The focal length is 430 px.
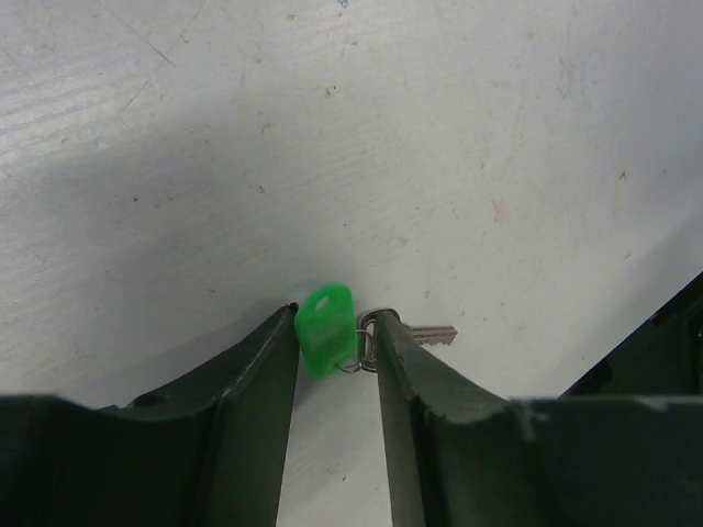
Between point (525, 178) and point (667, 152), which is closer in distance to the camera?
point (525, 178)

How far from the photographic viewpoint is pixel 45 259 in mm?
113

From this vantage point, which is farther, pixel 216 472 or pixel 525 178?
pixel 525 178

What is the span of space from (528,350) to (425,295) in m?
0.08

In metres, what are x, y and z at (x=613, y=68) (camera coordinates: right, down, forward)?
(0.136, -0.103, 0.220)

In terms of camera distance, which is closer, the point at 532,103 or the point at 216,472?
the point at 216,472

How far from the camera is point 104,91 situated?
113mm

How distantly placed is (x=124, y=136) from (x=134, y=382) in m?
0.07

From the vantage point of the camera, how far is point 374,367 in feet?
0.56

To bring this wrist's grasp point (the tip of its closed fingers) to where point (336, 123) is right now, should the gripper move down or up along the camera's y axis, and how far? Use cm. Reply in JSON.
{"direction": "up", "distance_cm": 6.7}

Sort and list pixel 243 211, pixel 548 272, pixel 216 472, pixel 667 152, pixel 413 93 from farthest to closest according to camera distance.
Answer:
pixel 667 152 > pixel 548 272 > pixel 413 93 > pixel 243 211 > pixel 216 472

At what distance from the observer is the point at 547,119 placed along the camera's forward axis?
0.20m

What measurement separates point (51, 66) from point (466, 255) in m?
0.16

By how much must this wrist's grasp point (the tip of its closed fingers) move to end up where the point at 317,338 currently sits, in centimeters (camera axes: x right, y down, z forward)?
(-0.5, 0.6, -0.5)

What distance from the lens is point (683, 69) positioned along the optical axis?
254 mm

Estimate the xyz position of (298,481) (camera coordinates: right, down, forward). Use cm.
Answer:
(-2.0, 8.3, 16.7)

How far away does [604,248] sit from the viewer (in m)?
0.24

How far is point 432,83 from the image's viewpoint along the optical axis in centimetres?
16.5

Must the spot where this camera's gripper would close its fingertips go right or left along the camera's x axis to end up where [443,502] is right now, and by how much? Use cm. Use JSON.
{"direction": "right", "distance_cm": 1.8}

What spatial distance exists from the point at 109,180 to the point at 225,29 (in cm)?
5.5

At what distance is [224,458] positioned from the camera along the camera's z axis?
0.236ft

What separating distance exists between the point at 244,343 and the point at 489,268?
130 millimetres

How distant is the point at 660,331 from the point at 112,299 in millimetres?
341

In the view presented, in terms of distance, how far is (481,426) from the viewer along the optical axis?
41 mm

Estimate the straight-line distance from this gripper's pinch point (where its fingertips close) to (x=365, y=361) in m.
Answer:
0.03

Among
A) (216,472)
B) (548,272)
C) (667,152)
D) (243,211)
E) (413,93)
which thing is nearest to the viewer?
(216,472)

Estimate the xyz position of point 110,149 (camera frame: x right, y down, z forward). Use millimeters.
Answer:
(-65, -32, 116)
